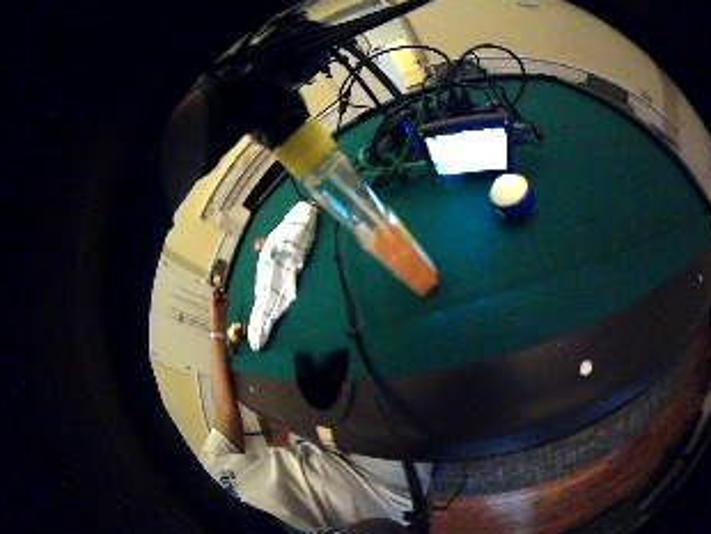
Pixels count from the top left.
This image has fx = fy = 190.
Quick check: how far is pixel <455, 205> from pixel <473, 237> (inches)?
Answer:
approx. 2.7 inches
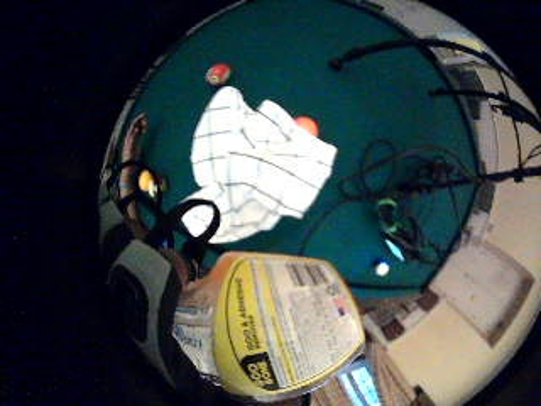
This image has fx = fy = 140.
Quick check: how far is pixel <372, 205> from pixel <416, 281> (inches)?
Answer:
approx. 26.2 inches
